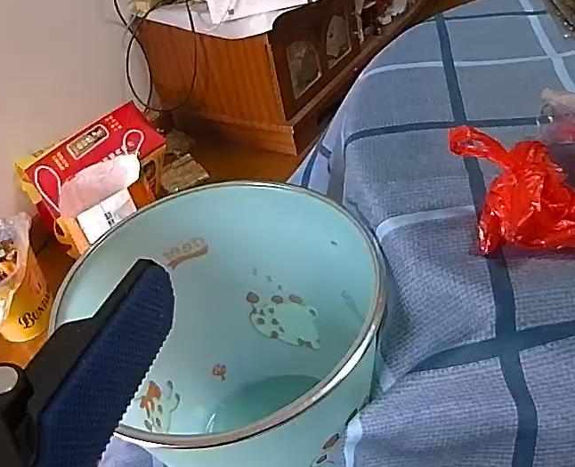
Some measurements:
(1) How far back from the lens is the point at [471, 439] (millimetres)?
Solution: The camera is 264 millimetres from the point at [471, 439].
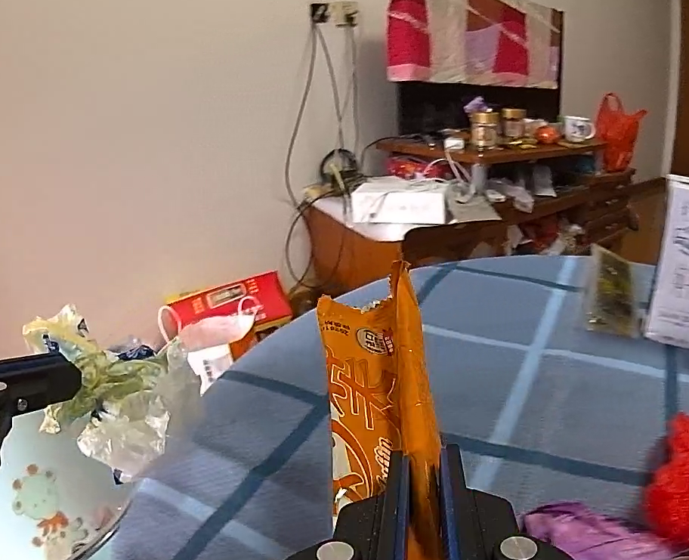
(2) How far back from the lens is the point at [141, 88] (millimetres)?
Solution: The camera is 1162 millimetres from the point at [141, 88].
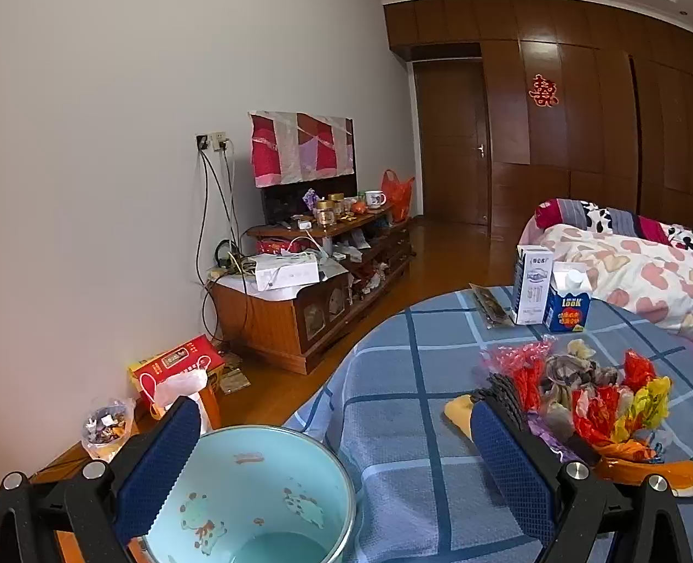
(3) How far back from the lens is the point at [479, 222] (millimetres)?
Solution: The camera is 3866 millimetres from the point at [479, 222].
